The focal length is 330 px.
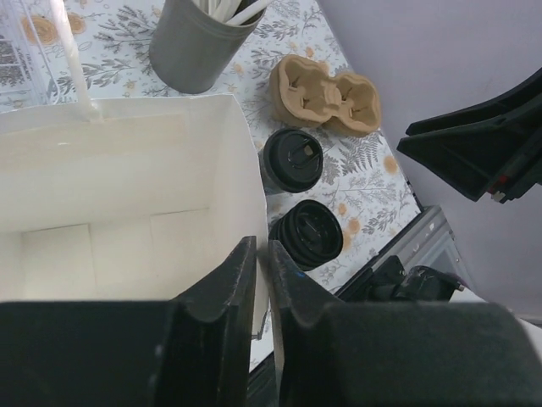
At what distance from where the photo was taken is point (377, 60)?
676 mm

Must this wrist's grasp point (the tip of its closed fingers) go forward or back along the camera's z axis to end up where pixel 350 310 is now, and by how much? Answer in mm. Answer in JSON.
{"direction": "back", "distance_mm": 112}

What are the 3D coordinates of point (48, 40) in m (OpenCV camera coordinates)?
(-0.268, -0.206, 0.408)

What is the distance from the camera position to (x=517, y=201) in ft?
2.04

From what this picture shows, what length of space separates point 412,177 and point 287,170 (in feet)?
1.46

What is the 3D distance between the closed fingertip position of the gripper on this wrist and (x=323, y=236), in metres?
0.34

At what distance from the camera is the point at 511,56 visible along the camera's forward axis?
523 millimetres

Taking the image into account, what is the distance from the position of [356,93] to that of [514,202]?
0.37 metres

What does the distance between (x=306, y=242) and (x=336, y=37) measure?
503 mm

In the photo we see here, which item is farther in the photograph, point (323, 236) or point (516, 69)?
point (516, 69)

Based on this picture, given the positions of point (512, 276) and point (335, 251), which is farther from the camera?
point (512, 276)

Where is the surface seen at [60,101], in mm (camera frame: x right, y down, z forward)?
(-249, -129, 402)

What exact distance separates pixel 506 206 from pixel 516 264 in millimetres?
134

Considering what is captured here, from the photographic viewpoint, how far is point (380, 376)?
0.03m

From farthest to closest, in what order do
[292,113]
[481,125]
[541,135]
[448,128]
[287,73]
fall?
[287,73] > [292,113] > [448,128] > [481,125] > [541,135]

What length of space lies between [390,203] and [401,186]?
54 mm

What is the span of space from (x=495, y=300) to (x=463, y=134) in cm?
66.1

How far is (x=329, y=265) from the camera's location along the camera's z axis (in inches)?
22.22

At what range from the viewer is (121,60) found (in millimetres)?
448

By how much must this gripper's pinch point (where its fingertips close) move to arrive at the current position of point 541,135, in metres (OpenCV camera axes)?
(0.198, -0.069, 0.084)

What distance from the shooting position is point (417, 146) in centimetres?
29.5

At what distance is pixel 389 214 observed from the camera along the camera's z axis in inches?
26.04

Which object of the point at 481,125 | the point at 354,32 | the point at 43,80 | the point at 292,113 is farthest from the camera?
the point at 354,32

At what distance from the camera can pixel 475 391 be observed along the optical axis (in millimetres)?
28

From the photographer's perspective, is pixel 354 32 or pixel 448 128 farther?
pixel 354 32

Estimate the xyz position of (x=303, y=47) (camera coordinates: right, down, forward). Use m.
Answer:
(0.074, -0.299, 0.623)

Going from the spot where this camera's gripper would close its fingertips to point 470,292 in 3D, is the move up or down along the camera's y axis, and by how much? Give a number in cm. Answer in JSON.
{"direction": "down", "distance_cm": 10.6}
